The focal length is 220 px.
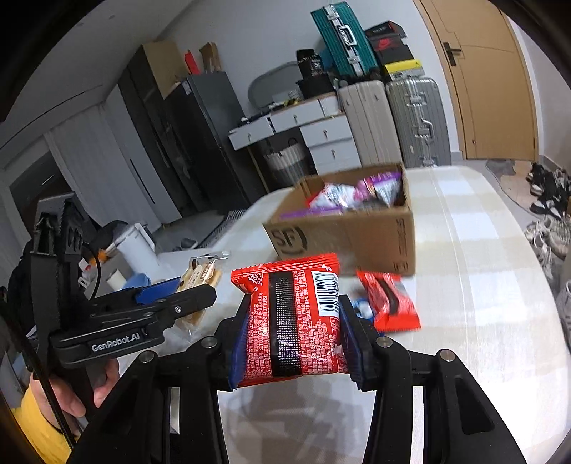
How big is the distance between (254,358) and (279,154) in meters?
1.822

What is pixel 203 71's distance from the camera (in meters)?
1.654

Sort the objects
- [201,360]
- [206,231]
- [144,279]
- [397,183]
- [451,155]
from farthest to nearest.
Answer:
1. [206,231]
2. [451,155]
3. [144,279]
4. [397,183]
5. [201,360]

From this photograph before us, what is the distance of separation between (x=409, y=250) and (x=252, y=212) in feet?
1.729

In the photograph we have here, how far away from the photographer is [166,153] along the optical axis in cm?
219.3

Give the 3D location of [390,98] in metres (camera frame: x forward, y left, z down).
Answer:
(1.140, -0.650, -1.014)

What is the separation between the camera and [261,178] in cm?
204.9

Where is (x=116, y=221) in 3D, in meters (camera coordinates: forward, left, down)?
(2.028, 2.224, -0.318)

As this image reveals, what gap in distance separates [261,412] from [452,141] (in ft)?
7.619

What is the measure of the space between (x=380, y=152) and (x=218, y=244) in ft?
4.539

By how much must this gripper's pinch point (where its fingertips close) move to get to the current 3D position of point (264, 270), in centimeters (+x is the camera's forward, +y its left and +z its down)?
(0.1, 2.0, -2.3)

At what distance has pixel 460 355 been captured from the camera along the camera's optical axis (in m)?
0.166

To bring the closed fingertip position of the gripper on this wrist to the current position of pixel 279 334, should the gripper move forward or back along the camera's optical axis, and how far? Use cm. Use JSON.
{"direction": "back", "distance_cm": 3.3}

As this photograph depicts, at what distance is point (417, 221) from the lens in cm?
36.8

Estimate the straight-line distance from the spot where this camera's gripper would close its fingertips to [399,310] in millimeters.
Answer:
141

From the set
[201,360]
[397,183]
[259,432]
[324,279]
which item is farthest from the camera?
[397,183]

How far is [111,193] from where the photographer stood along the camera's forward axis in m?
2.381

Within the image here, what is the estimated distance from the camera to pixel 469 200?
34.9 cm

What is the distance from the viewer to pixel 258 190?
2.196 meters

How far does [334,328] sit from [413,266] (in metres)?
0.218

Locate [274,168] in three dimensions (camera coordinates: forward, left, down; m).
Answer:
(1.844, 0.184, -0.692)

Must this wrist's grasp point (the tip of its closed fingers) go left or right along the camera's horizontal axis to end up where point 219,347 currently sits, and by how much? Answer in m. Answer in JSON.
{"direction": "left", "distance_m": 0.030}

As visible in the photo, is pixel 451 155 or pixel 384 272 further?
pixel 451 155

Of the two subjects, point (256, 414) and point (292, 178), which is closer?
point (256, 414)

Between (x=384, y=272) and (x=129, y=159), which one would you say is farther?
(x=129, y=159)

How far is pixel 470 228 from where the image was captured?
0.962 feet

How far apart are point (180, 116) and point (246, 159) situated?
0.891 m
